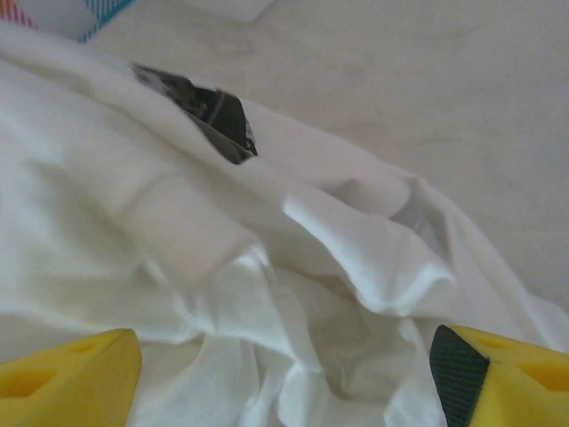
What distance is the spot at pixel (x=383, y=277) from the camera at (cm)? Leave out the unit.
15.6
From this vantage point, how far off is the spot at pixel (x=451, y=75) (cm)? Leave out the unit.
32.4
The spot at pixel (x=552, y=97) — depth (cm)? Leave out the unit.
28.3
